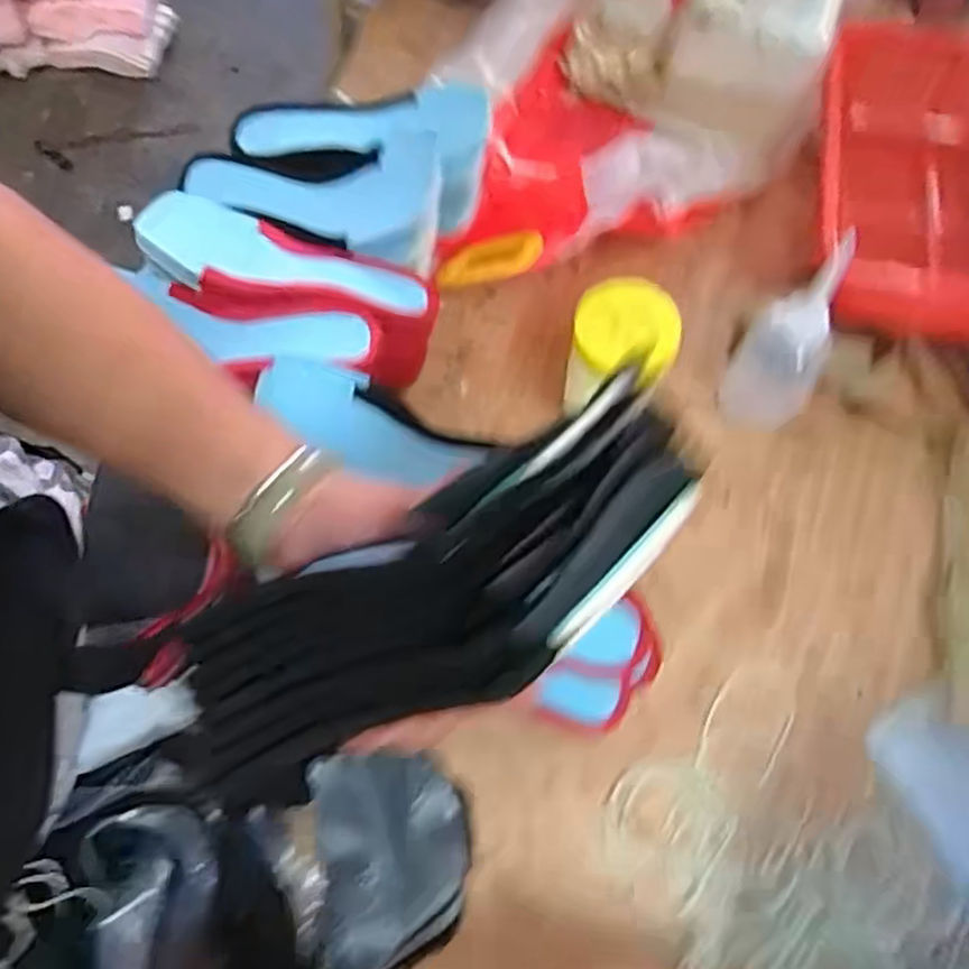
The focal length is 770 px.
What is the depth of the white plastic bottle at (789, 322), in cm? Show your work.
Endpoints: (846, 231), (761, 429)
Actual span ~ 15.5 cm
Span in the image = sqrt((846 - 761)**2 + (429 - 231)**2) = 215 px
Depth = focal length * actual span / span in the image = 770 * 15.5 / 215 = 55.5 cm
